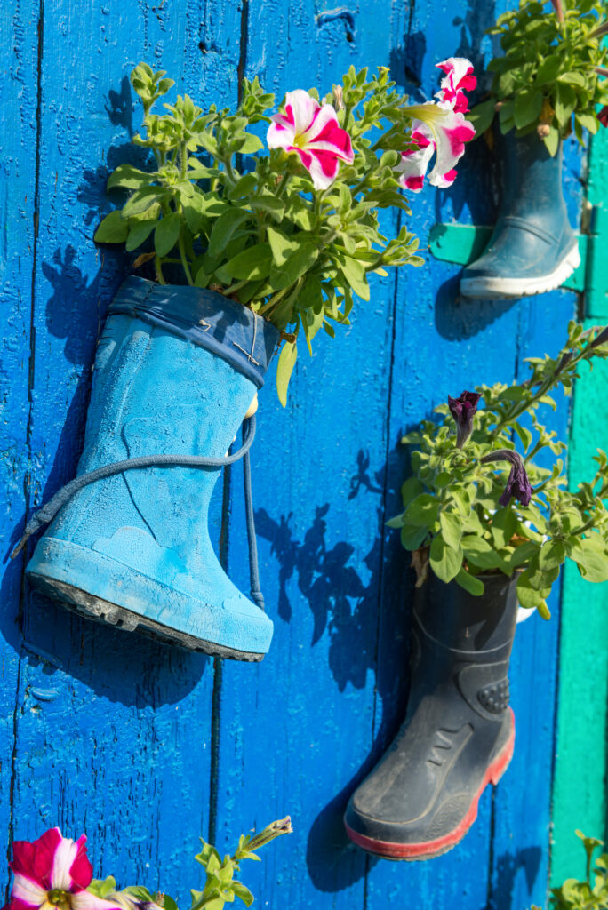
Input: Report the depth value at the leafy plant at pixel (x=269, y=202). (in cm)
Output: The estimated depth of the leafy plant at pixel (x=269, y=202) from the camera is 82.2 cm.
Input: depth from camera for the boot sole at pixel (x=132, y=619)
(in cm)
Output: The boot sole at pixel (x=132, y=619) sits 82.9 cm from the camera.
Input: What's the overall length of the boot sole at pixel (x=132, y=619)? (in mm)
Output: In the real world, the longest dimension of the boot sole at pixel (x=132, y=619) is about 149 mm.
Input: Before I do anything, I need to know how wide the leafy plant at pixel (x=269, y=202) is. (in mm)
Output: The span of the leafy plant at pixel (x=269, y=202) from edge to edge is 190 mm.
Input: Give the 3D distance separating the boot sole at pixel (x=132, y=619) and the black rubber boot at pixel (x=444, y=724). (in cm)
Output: A string stretched from the boot sole at pixel (x=132, y=619) to the black rubber boot at pixel (x=444, y=724) would measure 30.0 cm.
